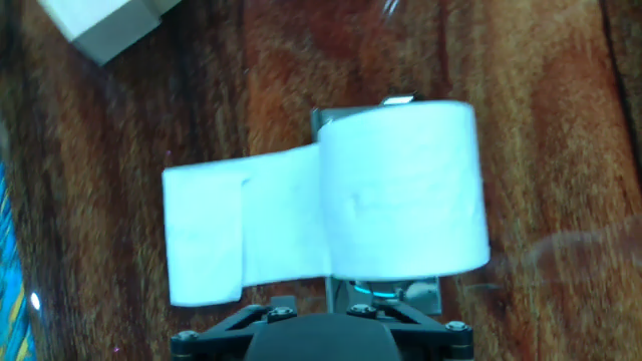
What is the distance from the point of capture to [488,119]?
1.345ft

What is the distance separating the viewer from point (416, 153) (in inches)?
11.12

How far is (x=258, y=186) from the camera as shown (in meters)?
0.383

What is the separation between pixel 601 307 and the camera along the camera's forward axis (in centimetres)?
41.1

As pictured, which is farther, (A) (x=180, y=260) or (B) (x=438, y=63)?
(B) (x=438, y=63)

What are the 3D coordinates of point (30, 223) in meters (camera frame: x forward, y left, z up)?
(0.368, 0.239, -0.029)

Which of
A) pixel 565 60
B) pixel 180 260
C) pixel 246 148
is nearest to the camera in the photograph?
pixel 180 260

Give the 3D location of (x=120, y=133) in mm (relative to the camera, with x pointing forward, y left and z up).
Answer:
(379, 170, 44)

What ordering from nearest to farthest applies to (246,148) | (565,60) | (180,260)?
(180,260)
(246,148)
(565,60)

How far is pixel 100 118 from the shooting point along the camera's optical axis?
0.378 metres

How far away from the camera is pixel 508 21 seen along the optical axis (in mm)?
417

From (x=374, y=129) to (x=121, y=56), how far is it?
0.235m

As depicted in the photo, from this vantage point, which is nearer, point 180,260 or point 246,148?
point 180,260

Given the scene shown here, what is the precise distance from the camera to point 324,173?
1.032 feet

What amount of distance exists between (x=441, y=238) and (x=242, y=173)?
0.180m

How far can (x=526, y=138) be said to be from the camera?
0.413 metres

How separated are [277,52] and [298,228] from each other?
154 millimetres

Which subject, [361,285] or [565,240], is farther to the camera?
[565,240]

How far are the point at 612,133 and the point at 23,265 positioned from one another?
525 mm

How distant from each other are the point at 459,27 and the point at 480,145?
0.109 metres

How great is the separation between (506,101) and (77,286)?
1.313ft

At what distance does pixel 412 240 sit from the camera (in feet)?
0.915

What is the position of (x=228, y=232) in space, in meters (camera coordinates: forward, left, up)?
(0.373, 0.080, -0.037)
